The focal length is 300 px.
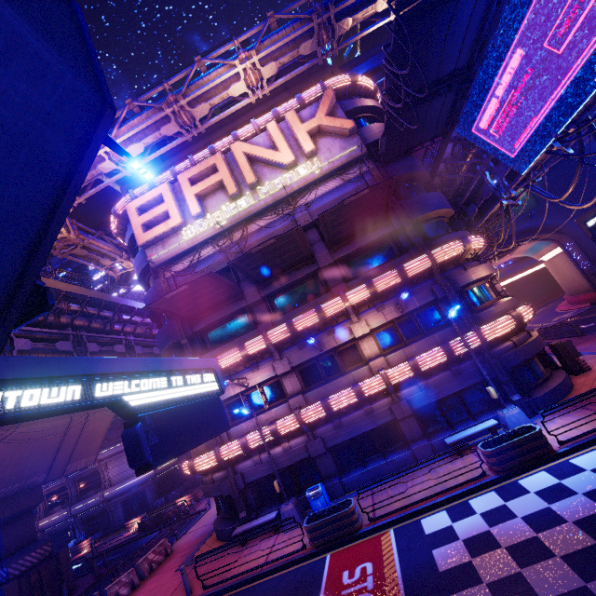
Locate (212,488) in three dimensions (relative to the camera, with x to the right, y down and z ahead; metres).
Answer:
(-4.89, 10.92, 17.09)

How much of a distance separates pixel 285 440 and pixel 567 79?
20.1m

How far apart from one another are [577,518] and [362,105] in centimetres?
2272

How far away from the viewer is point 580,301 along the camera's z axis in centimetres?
4225

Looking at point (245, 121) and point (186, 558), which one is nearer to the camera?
point (186, 558)

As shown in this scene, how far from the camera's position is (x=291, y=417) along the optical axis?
16.0m

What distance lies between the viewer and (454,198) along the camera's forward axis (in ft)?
80.1

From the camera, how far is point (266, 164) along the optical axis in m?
19.2

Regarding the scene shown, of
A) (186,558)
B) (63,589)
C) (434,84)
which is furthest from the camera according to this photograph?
(63,589)

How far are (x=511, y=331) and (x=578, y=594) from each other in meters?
11.4

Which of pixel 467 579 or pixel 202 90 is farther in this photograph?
pixel 202 90

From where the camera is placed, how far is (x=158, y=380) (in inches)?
201

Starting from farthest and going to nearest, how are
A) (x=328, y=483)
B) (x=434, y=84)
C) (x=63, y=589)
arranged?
(x=63, y=589), (x=328, y=483), (x=434, y=84)

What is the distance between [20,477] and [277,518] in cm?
1831

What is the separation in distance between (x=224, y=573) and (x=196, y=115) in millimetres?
24765

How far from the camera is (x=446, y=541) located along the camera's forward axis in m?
9.17

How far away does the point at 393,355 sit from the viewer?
53.6 feet

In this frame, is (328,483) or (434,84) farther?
(328,483)

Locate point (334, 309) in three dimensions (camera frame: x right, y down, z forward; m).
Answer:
(2.07, 0.65, 16.73)

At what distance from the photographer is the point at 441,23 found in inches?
448

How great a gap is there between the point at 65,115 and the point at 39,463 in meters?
27.2

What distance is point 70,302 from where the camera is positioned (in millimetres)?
22531

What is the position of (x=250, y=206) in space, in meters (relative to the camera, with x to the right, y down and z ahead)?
(-2.94, -5.63, 18.28)
